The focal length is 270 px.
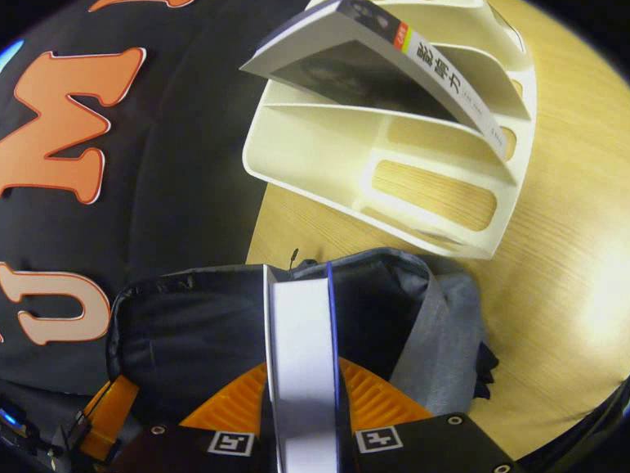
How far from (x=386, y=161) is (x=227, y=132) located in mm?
405

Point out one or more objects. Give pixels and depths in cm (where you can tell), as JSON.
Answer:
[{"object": "open schoolbag", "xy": [180, 338]}, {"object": "white bookshelf", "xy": [391, 174], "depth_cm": 34.4}, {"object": "wooden table", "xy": [587, 240]}]

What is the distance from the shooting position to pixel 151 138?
0.454m

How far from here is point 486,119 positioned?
0.170 metres

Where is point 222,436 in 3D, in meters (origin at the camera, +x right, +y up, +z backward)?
(-0.029, -0.073, -0.057)

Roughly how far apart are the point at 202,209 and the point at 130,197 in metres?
0.189

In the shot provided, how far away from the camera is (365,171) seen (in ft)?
1.190

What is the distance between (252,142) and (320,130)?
0.088 meters

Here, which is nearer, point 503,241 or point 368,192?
point 503,241

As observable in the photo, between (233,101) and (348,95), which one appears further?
(233,101)

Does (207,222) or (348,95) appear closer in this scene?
(348,95)

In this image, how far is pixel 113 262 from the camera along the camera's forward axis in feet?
1.659

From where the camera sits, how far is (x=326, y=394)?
106 mm

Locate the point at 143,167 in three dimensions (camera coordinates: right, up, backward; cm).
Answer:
(-37.2, 18.2, -47.1)

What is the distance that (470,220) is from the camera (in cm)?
25.7

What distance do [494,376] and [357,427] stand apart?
25.9 centimetres

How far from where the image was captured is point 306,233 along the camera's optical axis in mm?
526

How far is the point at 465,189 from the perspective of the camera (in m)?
0.262
